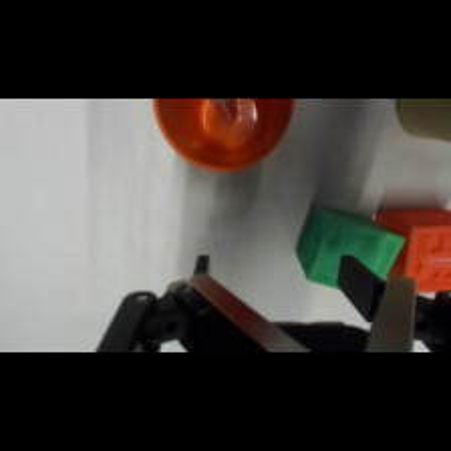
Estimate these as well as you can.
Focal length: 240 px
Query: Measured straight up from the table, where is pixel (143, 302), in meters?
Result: approximately 0.144 metres
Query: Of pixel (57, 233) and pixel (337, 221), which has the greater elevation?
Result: pixel (337, 221)
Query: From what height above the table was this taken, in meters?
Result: approximately 0.228 metres
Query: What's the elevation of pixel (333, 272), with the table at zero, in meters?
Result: approximately 0.049 metres
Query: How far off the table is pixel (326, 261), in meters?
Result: approximately 0.048 metres
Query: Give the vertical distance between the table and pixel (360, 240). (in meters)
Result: approximately 0.049 metres
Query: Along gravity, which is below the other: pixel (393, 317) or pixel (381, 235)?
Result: pixel (381, 235)
